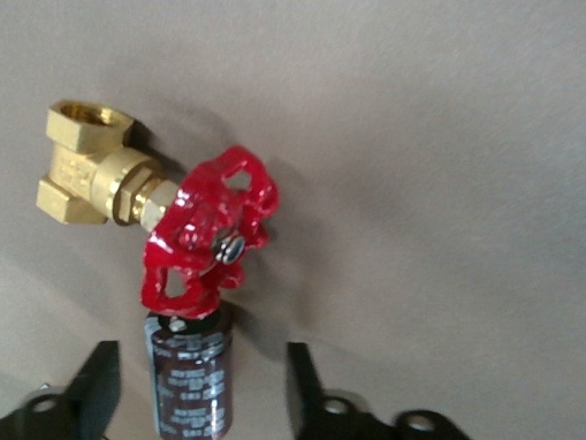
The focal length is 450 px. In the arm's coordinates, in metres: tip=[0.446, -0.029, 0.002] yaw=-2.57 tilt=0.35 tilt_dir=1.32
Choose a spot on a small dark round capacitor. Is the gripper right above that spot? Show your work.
Small dark round capacitor: at (192, 391)
Going straight down, the gripper lands at: (201, 378)
Error right in the picture ~ 0.003 m
Error up in the picture ~ 0.008 m (measured parallel to the ground, though from here the point appears below the landing spot)
Picture right, in the arm's axes = (cos(yaw), sin(yaw)) = (cos(-2.57), sin(-2.57)) = (-0.841, -0.541)
Picture up, in the arm's axes = (-sin(yaw), cos(yaw)) = (0.541, -0.841)
Move = error right * picture right + error up * picture up = 0.003 * (-0.841, -0.541) + 0.008 * (0.541, -0.841) = (0.002, -0.008) m
Goal = tip + move = (0.446, -0.029) + (0.002, -0.008) = (0.448, -0.037) m
Length of the move = sqrt(0.002**2 + (-0.008)**2) = 0.008 m
Lined up (within 0.02 m)? 0.008 < 0.02, so yes
